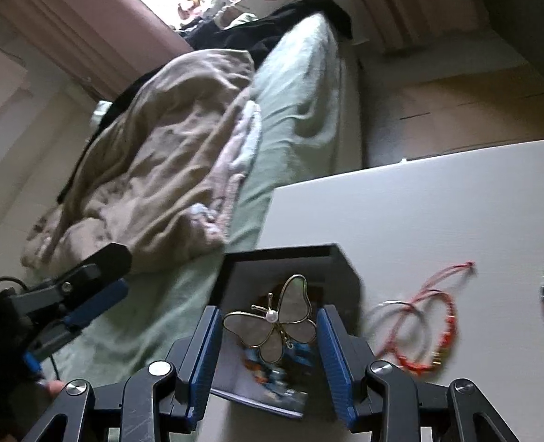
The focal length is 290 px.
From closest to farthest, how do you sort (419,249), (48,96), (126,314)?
1. (419,249)
2. (126,314)
3. (48,96)

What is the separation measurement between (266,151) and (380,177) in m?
0.223

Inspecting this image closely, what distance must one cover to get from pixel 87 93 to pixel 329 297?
249.7 centimetres

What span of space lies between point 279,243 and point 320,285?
89 mm

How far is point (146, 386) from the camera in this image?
0.212ft

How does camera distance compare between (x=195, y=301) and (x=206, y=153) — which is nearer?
(x=195, y=301)

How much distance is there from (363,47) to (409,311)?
156.2 centimetres

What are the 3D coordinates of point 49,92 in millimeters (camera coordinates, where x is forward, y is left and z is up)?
(1616, 1750, 1068)

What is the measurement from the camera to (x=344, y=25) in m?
0.982

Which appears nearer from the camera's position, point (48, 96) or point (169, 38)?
point (169, 38)

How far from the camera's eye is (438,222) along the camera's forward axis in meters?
0.206

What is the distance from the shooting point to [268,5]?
1224mm

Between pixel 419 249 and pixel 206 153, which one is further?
pixel 206 153

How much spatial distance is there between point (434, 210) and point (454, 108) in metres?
0.895

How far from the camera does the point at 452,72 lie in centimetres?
92.3

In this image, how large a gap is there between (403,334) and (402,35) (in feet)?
4.830

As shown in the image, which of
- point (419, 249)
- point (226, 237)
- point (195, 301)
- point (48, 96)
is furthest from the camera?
point (48, 96)

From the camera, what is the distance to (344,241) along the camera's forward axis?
9.92 inches

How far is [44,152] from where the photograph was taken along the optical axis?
159.5 cm

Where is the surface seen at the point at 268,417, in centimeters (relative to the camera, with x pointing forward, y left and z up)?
(18.7, 0.2, -15.3)

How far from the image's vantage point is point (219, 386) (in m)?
0.204

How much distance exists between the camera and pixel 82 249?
55.3 centimetres

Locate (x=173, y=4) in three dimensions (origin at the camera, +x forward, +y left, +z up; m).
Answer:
(1.819, 0.811, 1.848)
